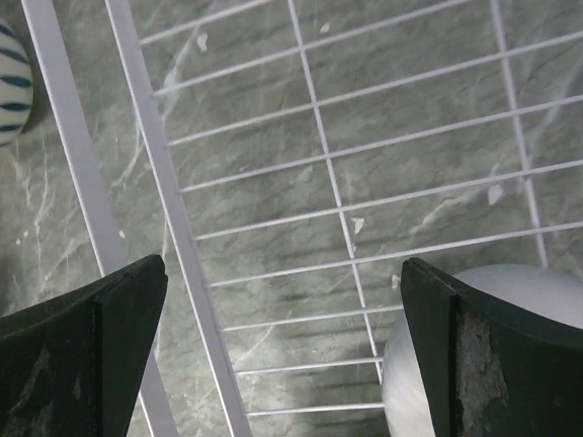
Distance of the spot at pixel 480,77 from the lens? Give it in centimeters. 21.1
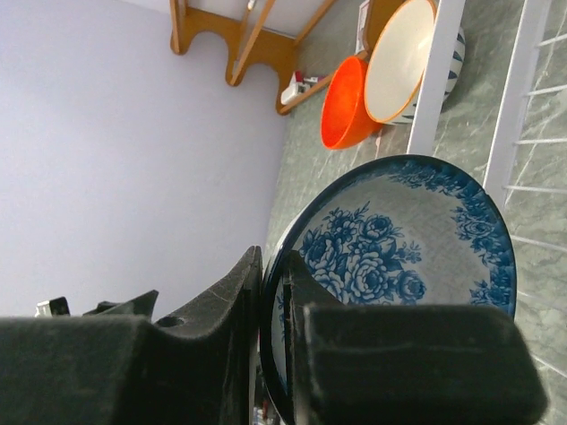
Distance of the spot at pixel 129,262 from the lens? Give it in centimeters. 89.1
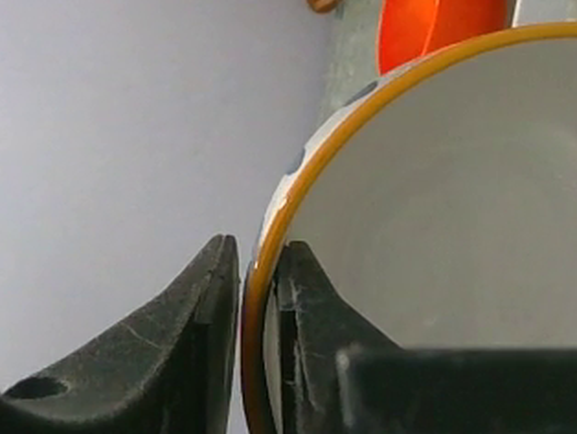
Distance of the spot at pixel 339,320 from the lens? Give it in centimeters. 9.7
